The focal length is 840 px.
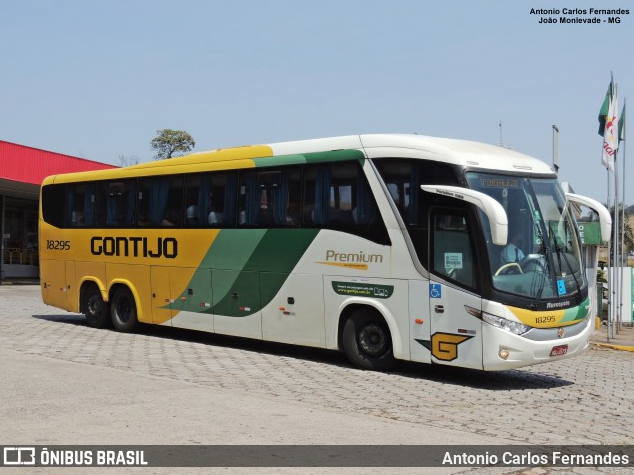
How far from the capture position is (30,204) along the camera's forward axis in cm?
4832

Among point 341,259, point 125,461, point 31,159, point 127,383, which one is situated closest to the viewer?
point 125,461

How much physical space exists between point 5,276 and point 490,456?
137 feet

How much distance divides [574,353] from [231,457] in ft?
21.5

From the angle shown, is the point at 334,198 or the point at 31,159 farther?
the point at 31,159

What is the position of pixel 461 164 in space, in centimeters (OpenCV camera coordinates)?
(199, -100, 1161)

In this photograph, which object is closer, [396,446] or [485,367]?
[396,446]

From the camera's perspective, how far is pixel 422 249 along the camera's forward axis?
12018 millimetres

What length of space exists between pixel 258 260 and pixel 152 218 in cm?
335

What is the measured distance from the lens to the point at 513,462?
7171 millimetres

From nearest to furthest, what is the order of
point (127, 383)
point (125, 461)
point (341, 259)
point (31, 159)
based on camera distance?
1. point (125, 461)
2. point (127, 383)
3. point (341, 259)
4. point (31, 159)

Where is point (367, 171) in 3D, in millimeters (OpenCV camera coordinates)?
(760, -993, 12711)

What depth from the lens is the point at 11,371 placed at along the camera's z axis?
439 inches

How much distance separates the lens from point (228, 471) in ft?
21.3

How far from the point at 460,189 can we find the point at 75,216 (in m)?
10.6

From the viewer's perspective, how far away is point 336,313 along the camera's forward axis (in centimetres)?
1326

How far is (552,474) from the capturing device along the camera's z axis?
6832mm

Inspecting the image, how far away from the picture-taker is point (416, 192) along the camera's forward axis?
12095mm

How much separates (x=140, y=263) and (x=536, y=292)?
8.74 meters

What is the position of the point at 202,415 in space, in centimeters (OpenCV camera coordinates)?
(-116, 181, 857)

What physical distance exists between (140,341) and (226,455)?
9.62 meters

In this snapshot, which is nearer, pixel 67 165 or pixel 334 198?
pixel 334 198

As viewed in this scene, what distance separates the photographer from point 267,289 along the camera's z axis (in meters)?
14.5
